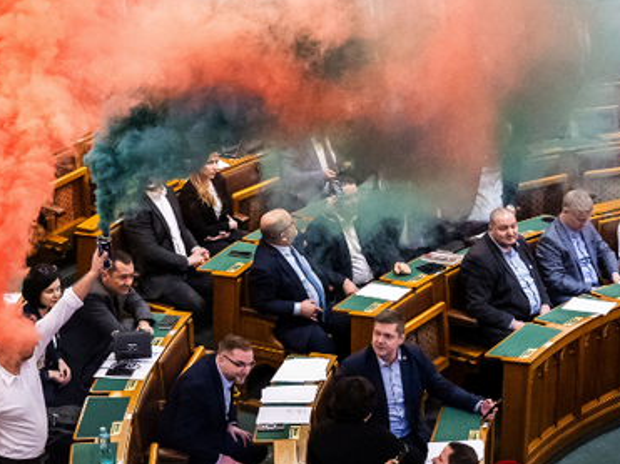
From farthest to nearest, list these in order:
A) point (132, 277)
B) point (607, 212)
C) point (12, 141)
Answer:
point (607, 212)
point (132, 277)
point (12, 141)

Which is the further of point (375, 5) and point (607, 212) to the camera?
point (607, 212)

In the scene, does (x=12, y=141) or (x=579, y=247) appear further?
(x=579, y=247)

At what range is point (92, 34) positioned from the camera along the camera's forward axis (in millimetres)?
8263

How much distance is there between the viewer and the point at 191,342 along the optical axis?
10189 mm

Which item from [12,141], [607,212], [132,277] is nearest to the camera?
[12,141]

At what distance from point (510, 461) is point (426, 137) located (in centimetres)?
261

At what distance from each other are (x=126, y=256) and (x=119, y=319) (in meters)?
0.54

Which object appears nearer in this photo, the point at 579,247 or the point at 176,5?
the point at 176,5

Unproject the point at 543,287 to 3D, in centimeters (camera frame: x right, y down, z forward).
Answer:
(144, 34, 1076)

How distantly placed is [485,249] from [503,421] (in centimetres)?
113

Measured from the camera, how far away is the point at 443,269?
10.4 meters

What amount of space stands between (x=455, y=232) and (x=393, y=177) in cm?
65

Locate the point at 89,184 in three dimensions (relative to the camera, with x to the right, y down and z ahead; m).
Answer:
(-1.54, -0.33, 12.07)

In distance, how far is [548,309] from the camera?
10.5 meters

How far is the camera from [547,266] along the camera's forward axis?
35.4 feet

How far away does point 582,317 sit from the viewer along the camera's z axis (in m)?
10.2

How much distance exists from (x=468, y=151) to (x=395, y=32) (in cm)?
141

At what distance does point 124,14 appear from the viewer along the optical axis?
847 centimetres

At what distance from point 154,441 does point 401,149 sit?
2710 mm

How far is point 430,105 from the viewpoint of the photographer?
10402mm

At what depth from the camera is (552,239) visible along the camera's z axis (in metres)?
10.8

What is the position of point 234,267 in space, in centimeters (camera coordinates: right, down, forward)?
(-46, 22, 1069)
